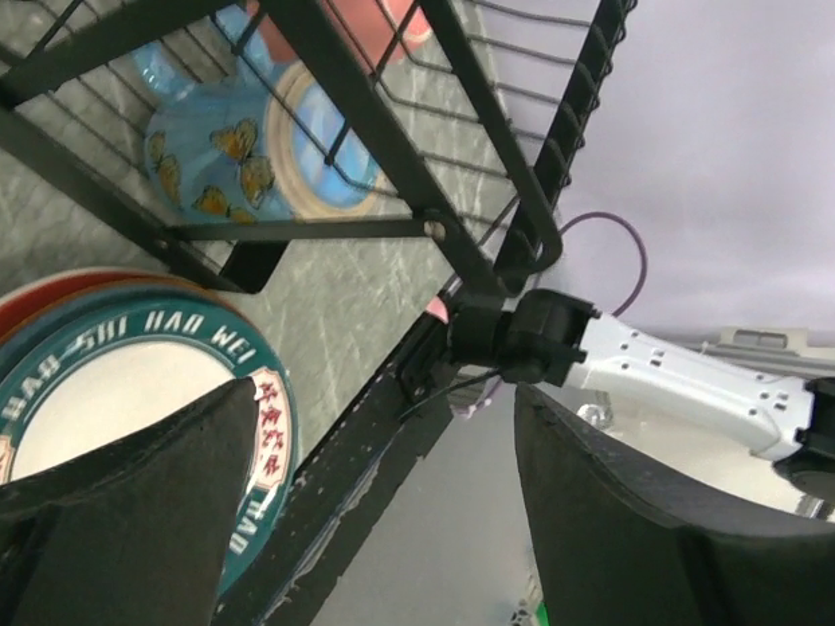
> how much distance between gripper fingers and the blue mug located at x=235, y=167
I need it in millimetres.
183 millimetres
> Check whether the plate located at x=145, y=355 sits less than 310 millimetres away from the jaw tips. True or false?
True
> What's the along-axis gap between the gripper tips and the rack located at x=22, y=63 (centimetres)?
12.7 centimetres
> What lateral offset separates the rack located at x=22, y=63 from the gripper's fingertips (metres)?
Left by 0.137 metres
